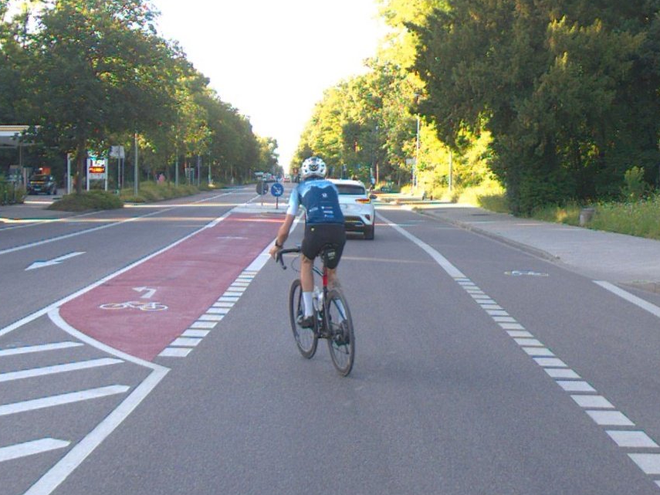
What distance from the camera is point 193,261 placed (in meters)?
22.2

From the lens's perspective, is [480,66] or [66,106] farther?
[66,106]

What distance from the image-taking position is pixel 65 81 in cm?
5896

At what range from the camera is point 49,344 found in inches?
453

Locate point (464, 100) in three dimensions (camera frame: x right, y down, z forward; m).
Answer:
(5.00, -5.24, 46.04)

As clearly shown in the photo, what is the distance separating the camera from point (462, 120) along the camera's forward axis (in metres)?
46.0

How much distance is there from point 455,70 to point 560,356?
33656 mm

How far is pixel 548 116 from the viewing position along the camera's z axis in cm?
4323

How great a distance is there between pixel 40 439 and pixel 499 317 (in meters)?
8.22

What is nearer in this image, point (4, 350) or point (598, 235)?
point (4, 350)

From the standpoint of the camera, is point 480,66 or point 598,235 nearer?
point 598,235

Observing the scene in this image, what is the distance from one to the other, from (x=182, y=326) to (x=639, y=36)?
35.1 meters

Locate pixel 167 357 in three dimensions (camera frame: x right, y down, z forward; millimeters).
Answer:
(-1390, 898, 10864)

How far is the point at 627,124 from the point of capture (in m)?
48.0

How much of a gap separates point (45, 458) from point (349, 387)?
296 centimetres

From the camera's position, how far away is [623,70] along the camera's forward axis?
45008 mm

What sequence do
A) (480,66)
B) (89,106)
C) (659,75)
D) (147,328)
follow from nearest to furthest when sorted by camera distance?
(147,328)
(480,66)
(659,75)
(89,106)

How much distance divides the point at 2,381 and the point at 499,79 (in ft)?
119

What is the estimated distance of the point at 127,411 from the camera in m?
8.35

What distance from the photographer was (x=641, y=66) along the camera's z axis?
4752 centimetres

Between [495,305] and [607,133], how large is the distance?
101ft

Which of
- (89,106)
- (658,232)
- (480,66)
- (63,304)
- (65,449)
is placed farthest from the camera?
(89,106)

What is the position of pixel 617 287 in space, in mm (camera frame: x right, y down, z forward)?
(4501, 596, 19371)
